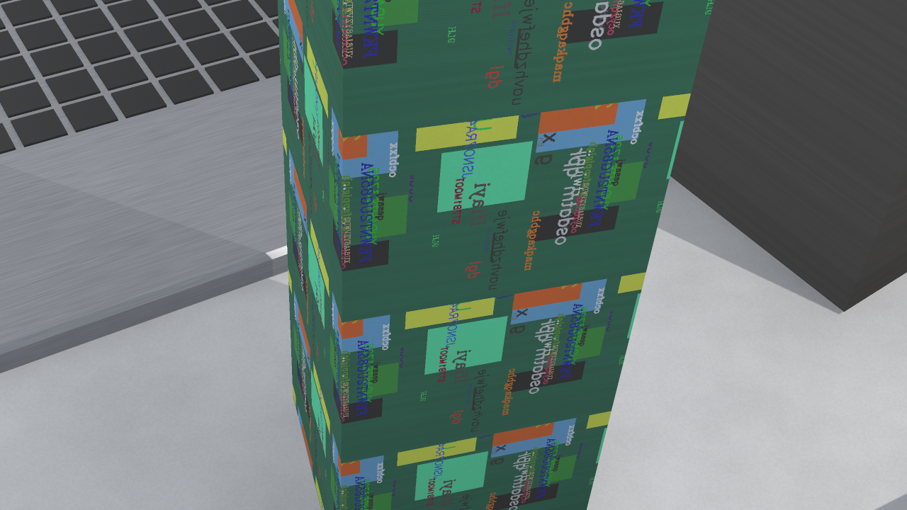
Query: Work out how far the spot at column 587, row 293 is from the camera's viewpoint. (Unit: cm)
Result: Approximately 27.6 cm
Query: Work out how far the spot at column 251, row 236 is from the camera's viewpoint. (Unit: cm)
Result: Approximately 41.4 cm
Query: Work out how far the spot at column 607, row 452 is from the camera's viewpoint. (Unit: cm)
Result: Approximately 37.4 cm
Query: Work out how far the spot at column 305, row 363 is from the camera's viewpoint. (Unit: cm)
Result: Approximately 33.4 cm
